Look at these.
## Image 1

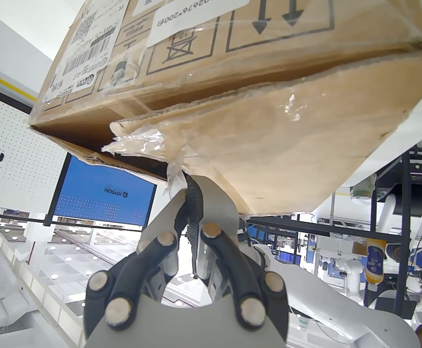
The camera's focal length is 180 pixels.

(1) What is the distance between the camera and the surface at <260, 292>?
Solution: 6.1 centimetres
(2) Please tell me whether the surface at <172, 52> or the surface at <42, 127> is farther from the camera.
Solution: the surface at <42, 127>
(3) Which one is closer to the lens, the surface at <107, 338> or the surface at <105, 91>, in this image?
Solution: the surface at <107, 338>
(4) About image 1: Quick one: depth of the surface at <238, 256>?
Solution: 7.4 centimetres
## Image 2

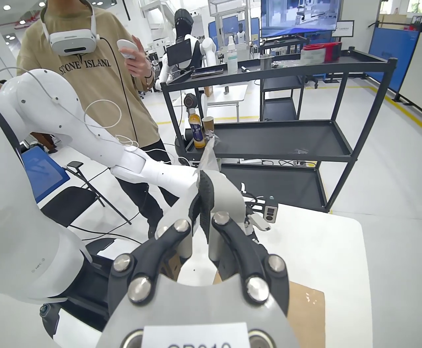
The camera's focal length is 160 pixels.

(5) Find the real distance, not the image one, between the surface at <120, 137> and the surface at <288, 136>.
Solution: 80.3 centimetres
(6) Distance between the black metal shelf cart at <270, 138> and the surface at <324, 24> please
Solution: 289.7 centimetres
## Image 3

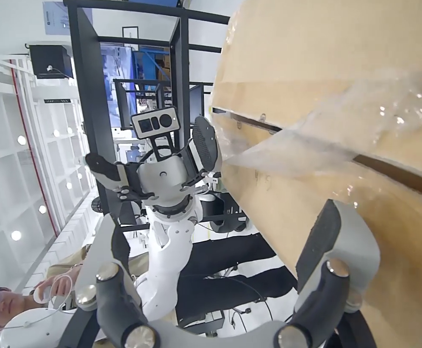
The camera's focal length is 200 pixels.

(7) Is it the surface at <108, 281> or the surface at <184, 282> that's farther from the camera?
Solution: the surface at <184, 282>
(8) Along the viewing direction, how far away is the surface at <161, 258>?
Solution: 40.2 centimetres
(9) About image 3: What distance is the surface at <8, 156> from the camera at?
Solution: 411.3 centimetres
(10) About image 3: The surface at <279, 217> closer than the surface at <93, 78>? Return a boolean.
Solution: true
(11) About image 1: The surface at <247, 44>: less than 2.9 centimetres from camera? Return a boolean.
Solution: false
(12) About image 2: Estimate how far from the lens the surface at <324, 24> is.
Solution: 207.9 centimetres
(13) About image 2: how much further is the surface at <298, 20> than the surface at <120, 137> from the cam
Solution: 146.6 centimetres
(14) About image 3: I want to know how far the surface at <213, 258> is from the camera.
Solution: 91.4 centimetres
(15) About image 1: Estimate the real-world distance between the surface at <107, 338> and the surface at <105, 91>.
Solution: 10.6 centimetres
